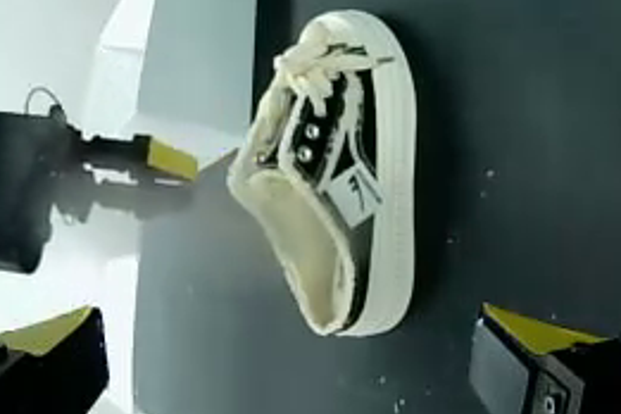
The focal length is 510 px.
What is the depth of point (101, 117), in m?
0.858
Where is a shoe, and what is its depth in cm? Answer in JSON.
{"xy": [324, 165], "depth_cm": 33.0}
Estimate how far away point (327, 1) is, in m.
0.511
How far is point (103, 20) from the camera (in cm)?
191.4
